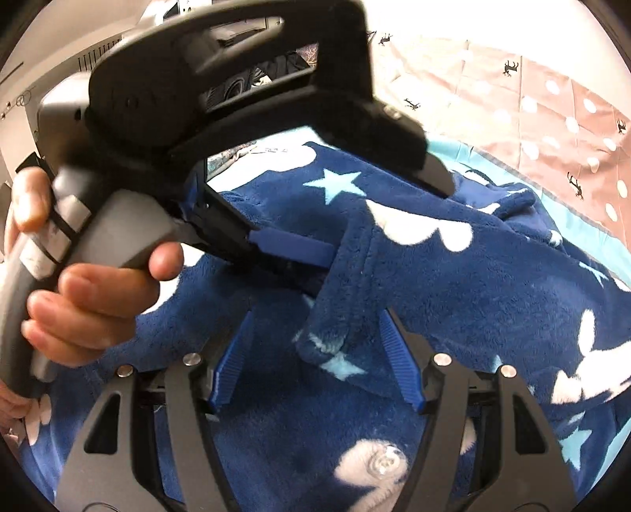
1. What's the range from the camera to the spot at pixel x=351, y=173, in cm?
roughly 22.6 cm
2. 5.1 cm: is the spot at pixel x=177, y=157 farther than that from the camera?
yes
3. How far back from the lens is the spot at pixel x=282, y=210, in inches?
roughly 7.9 in
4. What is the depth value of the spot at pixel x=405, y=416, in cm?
roughly 8.8 cm
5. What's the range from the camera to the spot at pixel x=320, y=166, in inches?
roughly 9.4 in
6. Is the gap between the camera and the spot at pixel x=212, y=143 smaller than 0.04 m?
no
